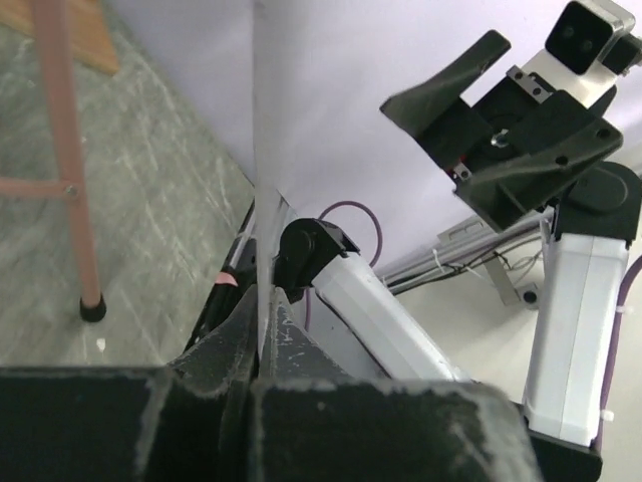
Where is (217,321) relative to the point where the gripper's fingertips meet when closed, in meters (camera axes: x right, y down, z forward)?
(-0.097, 0.071, 0.322)

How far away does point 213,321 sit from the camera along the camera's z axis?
465 millimetres

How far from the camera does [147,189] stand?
481 mm

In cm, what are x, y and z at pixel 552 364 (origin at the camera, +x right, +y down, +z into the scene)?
(20.3, 10.9, 39.7)

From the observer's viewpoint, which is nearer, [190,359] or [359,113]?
[190,359]

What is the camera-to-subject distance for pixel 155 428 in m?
0.033

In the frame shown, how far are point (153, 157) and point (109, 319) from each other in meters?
0.237

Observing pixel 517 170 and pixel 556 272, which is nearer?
pixel 517 170

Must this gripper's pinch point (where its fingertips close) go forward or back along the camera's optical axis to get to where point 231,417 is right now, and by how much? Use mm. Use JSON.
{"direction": "back", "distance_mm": 98}

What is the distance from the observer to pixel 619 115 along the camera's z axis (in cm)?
68.3

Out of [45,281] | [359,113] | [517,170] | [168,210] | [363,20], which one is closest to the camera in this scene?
[517,170]

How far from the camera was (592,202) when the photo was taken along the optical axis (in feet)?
1.232

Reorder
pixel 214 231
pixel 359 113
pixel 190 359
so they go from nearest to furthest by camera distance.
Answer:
1. pixel 190 359
2. pixel 214 231
3. pixel 359 113

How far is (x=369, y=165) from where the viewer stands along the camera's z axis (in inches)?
30.19

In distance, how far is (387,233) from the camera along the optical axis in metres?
0.834

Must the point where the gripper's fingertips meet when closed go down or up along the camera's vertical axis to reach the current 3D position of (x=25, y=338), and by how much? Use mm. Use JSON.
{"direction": "down", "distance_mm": 51}

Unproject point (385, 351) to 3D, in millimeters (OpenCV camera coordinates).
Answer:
(66, 116, 459)

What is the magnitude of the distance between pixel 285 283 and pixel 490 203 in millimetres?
257

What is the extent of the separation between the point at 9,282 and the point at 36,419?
335mm

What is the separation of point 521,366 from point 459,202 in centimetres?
42.5

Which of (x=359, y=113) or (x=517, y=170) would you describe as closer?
(x=517, y=170)

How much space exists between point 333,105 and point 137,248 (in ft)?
1.392

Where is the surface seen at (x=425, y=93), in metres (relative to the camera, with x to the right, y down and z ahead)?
(0.078, -0.110, 0.331)

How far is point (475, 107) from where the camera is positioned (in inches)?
14.58

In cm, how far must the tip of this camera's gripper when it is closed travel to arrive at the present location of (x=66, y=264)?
27.4

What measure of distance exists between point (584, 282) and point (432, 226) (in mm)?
437

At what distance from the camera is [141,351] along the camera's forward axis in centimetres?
37.1
